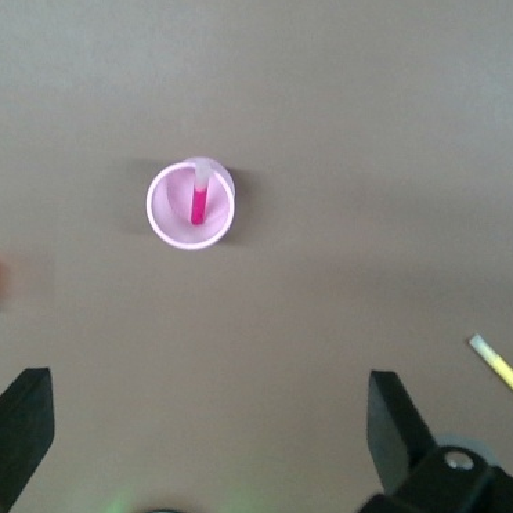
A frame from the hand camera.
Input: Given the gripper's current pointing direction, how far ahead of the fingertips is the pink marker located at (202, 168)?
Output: Something like 15.7 inches.
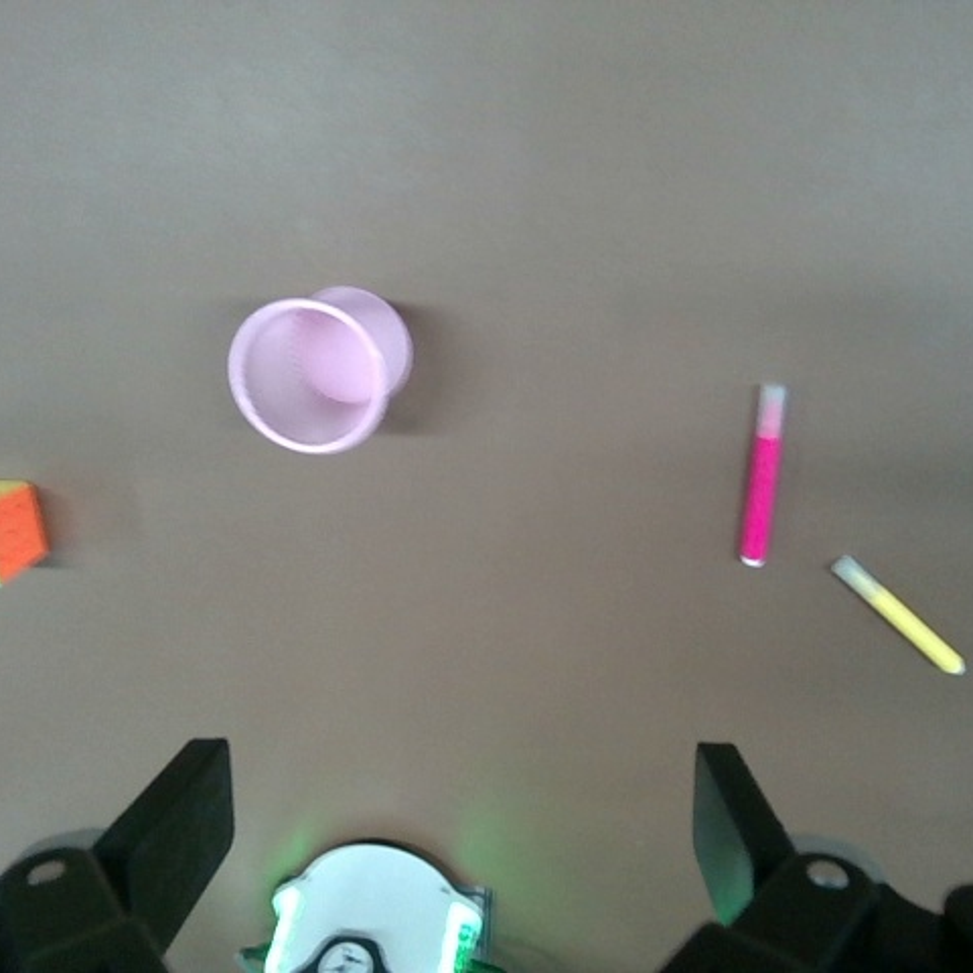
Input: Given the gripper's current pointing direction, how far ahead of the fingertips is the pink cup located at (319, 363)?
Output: Something like 15.4 inches.
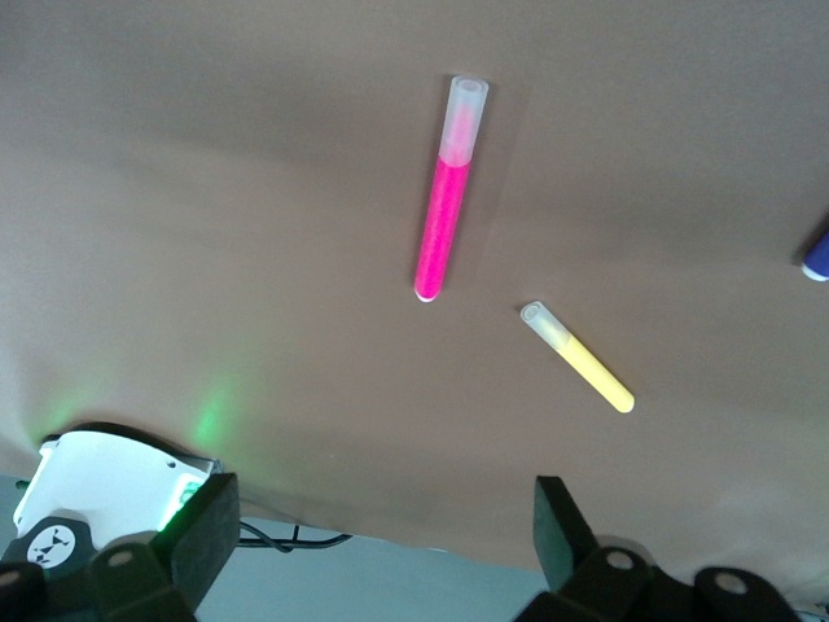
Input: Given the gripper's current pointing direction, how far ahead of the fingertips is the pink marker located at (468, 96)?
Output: Something like 2.3 inches.
